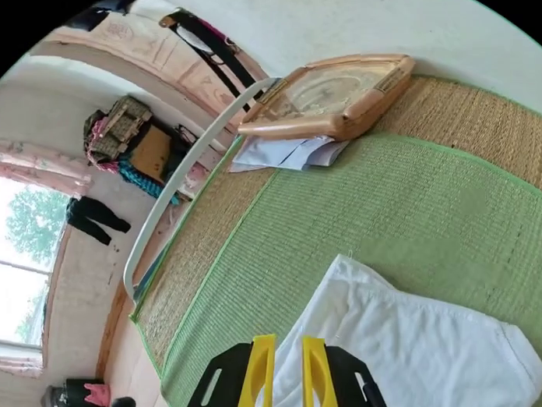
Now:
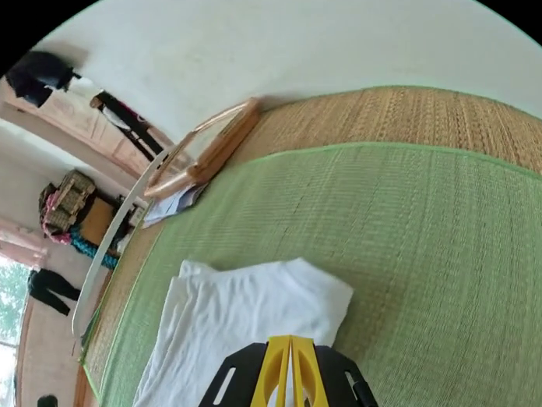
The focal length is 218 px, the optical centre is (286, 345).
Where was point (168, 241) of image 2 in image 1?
[286, 205]
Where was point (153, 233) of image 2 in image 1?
[250, 183]
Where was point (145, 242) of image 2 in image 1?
[237, 193]
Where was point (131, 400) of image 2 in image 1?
hidden
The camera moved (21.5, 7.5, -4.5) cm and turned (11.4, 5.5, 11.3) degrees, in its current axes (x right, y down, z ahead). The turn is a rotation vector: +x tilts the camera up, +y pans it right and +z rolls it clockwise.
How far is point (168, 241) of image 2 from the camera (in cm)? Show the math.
Match in image 1: (286, 205)
Lens distortion: too large to triangulate
Depth by eye ≈ 47.3 cm
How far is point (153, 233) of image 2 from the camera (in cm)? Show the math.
Match in image 1: (250, 183)
Lens distortion: too large to triangulate
Depth by eye ≈ 55.0 cm
